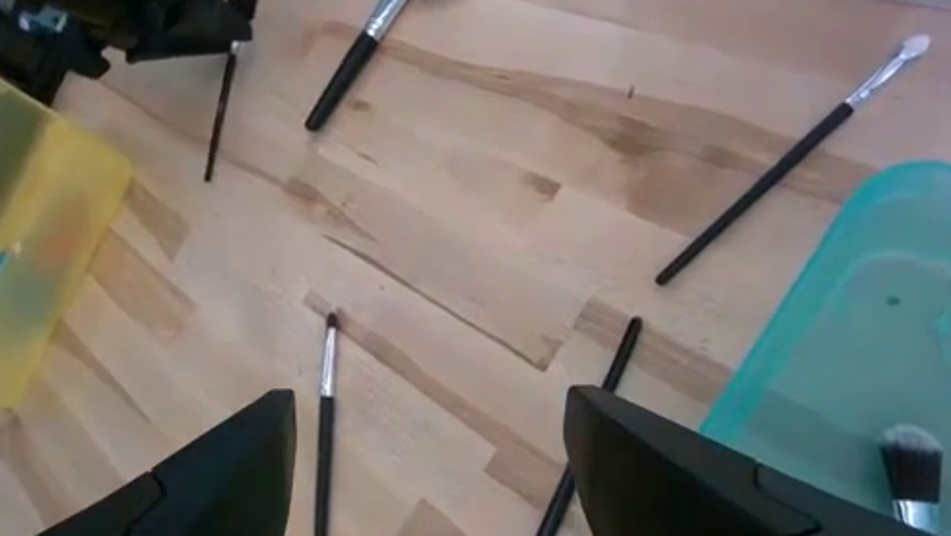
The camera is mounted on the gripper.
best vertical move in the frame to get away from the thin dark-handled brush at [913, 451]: up
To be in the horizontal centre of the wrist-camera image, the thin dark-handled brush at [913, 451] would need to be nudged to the left.
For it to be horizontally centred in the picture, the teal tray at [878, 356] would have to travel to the left.
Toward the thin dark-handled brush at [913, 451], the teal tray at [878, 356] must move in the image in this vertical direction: down.
